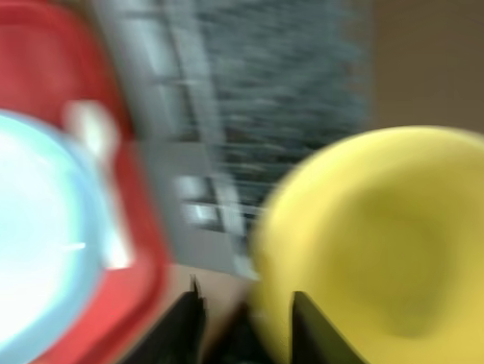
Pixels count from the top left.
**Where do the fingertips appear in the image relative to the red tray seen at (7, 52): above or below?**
below

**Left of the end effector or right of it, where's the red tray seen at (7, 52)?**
left

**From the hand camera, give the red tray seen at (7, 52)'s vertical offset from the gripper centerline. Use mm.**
55 millimeters up

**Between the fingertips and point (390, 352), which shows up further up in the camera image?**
the fingertips

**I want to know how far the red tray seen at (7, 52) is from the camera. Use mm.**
approximately 235 millimeters

